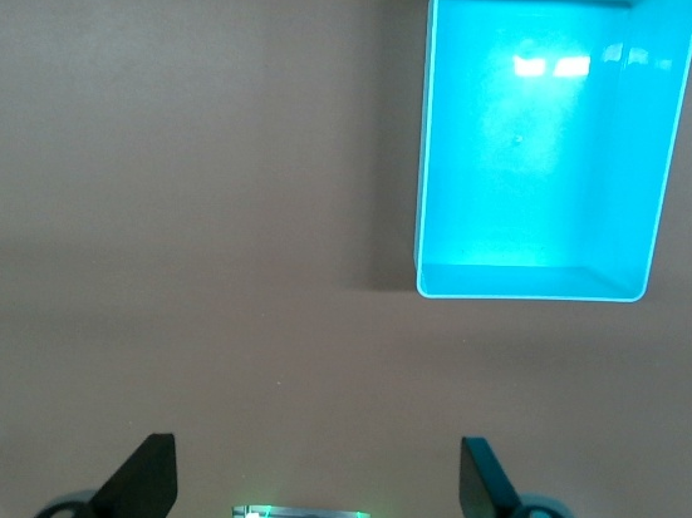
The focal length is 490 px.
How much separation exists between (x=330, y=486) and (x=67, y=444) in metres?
0.366

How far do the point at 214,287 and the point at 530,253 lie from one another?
39.2 cm

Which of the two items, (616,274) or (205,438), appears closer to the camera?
(616,274)

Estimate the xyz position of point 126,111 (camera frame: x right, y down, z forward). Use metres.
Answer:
(-0.248, -0.167, 0.553)

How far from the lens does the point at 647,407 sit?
64.3cm

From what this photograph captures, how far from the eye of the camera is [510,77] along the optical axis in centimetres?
54.4

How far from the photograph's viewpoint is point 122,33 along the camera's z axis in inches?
21.02

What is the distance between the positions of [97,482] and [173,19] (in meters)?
0.613

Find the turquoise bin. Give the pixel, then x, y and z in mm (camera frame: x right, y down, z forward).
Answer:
[530, 284], at (205, 28, 535)

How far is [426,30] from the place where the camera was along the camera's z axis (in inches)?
20.96

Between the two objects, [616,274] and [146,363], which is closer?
[616,274]

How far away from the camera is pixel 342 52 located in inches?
21.18

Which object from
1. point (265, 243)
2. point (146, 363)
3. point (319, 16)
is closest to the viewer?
point (319, 16)

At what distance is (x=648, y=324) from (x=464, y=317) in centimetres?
24.2

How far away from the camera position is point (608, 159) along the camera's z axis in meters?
0.561

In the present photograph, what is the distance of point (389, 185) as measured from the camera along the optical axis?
57.3cm

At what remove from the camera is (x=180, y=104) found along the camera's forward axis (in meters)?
0.552

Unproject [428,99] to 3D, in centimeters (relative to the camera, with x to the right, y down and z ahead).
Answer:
(7.7, -14.9, 45.5)
